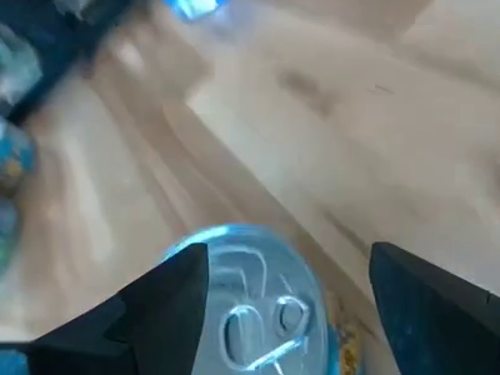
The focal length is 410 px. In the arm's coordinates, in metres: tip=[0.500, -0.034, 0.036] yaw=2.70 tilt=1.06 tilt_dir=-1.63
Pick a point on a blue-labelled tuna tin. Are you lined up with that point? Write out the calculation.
Blue-labelled tuna tin: pixel (278, 364)
Spot straight below the gripper: (329, 286)
Error right in the image ~ -0.021 m
Error up in the image ~ -0.020 m
Image right, in the arm's axes = (cos(yaw), sin(yaw)) = (cos(2.70), sin(2.70)) = (-0.904, 0.427)
Image up, in the arm's axes = (-sin(yaw), cos(yaw)) = (-0.427, -0.904)
Move = error right * image right + error up * image up = -0.021 * (-0.904, 0.427) + (-0.020) * (-0.427, -0.904) = (0.028, 0.009) m
New position = tip + move = (0.500, -0.034) + (0.028, 0.009) = (0.528, -0.025) m
Distance to move = sqrt(0.028**2 + 0.009**2) = 0.029 m
Lined up (within 0.02 m)? 0.029 >= 0.02, so no
